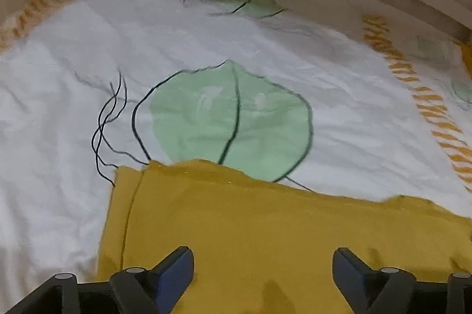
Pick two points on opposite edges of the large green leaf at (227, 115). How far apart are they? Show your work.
Physical size ~ 21.0 cm
Endpoints: (148, 99), (311, 133)
Size in pixels = sqrt((311 - 148)**2 + (133 - 99)**2) = 167 px
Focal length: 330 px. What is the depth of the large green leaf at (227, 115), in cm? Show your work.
Distance from the camera = focal length * physical size / size in pixels = 330 * 21.0 / 167 = 41.5 cm
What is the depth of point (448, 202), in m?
0.388
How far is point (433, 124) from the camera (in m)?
0.549
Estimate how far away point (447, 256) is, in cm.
31.6
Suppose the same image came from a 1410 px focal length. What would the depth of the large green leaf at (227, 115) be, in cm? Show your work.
Distance from the camera = focal length * physical size / size in pixels = 1410 * 21.0 / 167 = 177.3 cm
